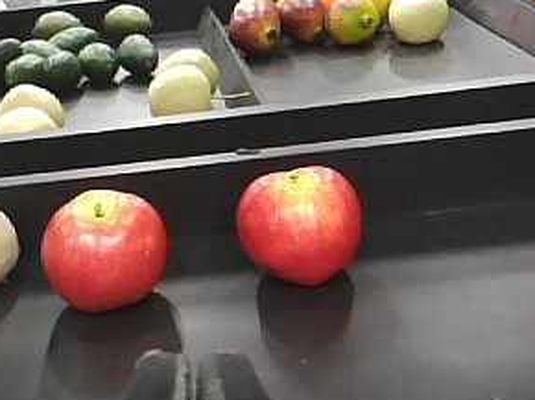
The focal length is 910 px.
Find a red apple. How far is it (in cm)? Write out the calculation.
Pixel: (104, 249)
Endpoints: (41, 250), (166, 250)
Apparent span = 166 − 41 = 125 px
True span ≈ 9.7 cm
Depth = focal length × true span ÷ apparent span = 910 × 9.7 ÷ 125 = 70.6 cm
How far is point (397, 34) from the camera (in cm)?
134.8
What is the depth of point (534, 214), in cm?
79.6
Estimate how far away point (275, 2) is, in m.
1.482
